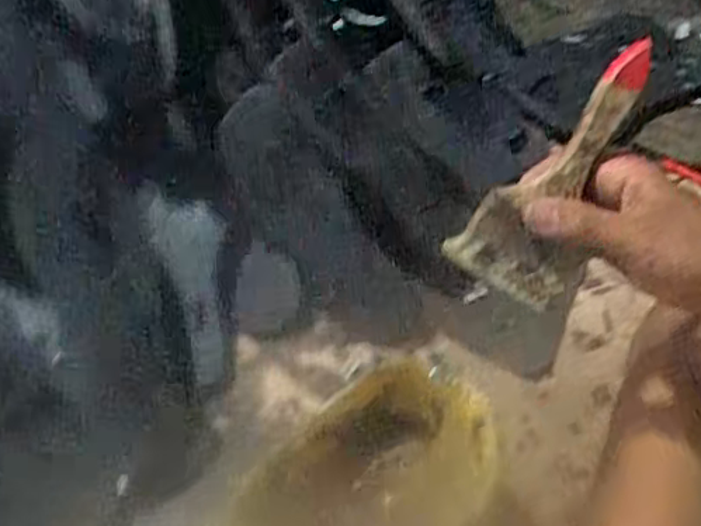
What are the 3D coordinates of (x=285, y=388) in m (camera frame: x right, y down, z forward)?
(-0.054, 0.106, 0.680)

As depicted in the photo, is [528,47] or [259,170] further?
[528,47]

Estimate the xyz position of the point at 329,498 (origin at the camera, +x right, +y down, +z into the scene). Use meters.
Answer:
(-0.014, 0.164, 0.557)

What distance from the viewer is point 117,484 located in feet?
1.989

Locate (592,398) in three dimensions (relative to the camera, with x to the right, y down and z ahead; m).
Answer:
(0.205, 0.115, 0.663)

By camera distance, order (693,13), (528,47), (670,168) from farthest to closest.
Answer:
1. (693,13)
2. (528,47)
3. (670,168)

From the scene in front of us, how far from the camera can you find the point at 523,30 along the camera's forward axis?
0.922m

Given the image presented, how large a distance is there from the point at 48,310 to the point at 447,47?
43.6cm

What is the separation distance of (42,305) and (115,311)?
0.174ft

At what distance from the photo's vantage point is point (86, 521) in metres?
0.586

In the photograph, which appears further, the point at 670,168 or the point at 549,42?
the point at 549,42

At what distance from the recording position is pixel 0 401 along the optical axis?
0.587 metres

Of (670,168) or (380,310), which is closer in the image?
(380,310)

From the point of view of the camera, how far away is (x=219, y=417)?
0.655 m

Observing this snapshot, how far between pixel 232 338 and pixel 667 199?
0.388 meters

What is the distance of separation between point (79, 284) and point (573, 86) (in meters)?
0.732

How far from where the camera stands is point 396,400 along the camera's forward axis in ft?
1.834

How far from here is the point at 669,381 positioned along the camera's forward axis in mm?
524

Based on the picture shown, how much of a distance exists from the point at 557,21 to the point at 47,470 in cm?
77.4

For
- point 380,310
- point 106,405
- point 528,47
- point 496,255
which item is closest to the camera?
point 496,255

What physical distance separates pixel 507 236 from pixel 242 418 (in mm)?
307

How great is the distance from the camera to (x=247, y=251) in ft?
2.128

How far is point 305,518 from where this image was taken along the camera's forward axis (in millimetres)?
557
